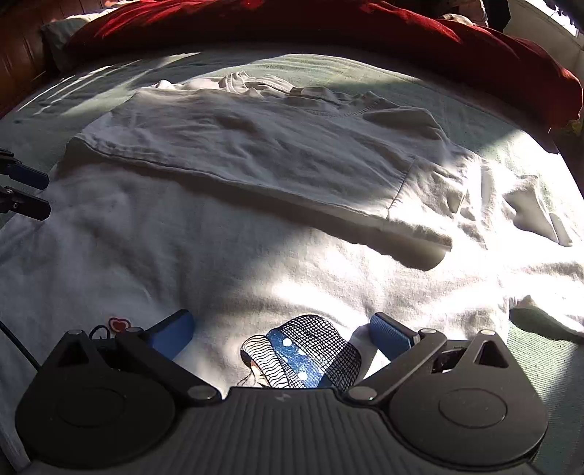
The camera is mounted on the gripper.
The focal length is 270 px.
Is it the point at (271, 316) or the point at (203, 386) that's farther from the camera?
point at (271, 316)
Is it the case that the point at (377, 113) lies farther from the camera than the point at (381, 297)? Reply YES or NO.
YES
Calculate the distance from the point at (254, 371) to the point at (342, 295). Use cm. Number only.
6.2
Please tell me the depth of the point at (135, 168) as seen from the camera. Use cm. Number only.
20.5
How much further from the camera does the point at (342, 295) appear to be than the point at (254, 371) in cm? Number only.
2.0
